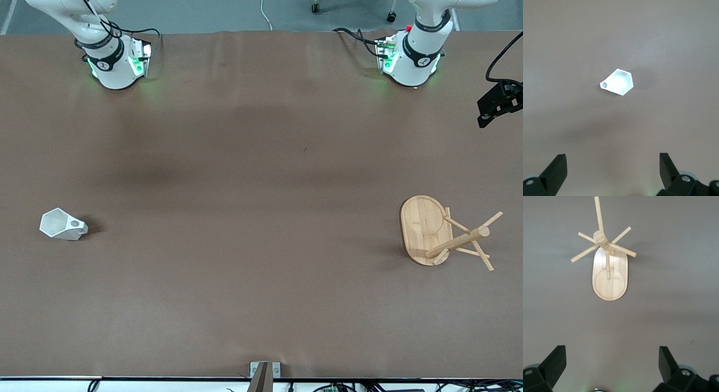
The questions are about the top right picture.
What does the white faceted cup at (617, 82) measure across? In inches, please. A grasp on the white faceted cup at (617, 82) requires a jaw opening of about 4.0 in.
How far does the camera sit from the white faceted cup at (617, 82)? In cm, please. The range from the camera to the white faceted cup at (617, 82) is 60.4 cm.
